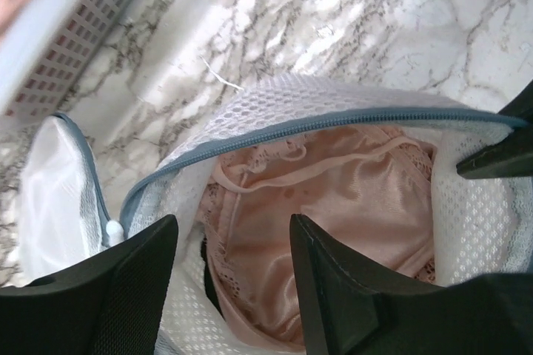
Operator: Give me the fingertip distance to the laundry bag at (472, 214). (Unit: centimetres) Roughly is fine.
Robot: 11 centimetres.
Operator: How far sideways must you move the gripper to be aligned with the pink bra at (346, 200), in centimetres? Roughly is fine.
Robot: For the pink bra at (346, 200): 7 centimetres to the right.
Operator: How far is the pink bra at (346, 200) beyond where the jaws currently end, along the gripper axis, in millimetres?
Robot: Around 30 millimetres to go.
